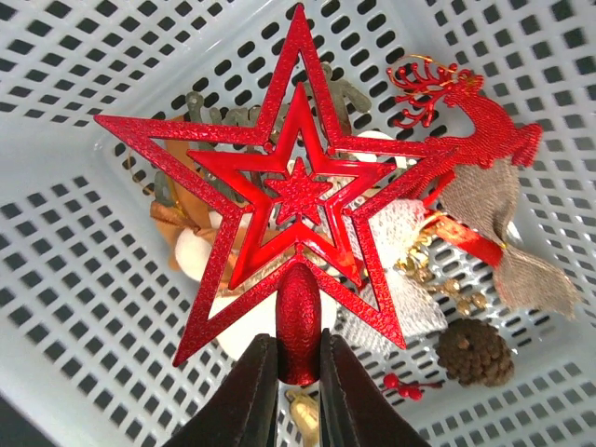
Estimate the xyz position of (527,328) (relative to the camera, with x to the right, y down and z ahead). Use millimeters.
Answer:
(149, 67, 237)

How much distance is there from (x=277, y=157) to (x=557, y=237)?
0.179 m

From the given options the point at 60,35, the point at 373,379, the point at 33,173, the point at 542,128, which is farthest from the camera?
the point at 373,379

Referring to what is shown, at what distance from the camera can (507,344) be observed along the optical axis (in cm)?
24.1

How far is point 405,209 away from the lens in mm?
198

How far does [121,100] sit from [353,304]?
0.170 meters

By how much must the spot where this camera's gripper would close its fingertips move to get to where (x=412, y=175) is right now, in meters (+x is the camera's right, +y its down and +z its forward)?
(0.029, -0.047, 0.002)

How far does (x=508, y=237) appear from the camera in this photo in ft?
0.708

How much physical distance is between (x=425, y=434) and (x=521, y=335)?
0.304 ft

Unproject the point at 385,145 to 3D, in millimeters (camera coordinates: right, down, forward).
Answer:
(23, -21, 97)

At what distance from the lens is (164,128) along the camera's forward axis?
0.272 ft

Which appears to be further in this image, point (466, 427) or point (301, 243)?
point (466, 427)

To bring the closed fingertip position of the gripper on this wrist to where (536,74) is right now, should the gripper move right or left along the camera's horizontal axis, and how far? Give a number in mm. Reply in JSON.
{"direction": "right", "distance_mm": 94}

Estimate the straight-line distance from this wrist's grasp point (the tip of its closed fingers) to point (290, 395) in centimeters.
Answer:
18.1

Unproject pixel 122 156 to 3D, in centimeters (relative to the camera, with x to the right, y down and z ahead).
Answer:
(-10.5, -4.1, 21.6)

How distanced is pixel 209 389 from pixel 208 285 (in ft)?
0.508

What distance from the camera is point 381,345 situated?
227 mm

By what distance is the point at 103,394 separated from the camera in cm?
16.8

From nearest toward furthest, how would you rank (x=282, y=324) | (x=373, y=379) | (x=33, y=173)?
(x=282, y=324) → (x=33, y=173) → (x=373, y=379)

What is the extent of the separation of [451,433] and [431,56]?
23.2 centimetres

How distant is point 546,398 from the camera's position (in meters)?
0.223

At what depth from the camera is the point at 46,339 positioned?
0.521 feet

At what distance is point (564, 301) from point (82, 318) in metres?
0.260

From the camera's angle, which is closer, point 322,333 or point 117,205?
point 322,333

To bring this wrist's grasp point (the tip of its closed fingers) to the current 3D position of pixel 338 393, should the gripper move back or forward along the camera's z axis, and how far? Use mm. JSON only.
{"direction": "back", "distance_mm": 33}

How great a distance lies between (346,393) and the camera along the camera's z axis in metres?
0.062

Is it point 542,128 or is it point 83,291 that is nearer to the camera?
point 542,128
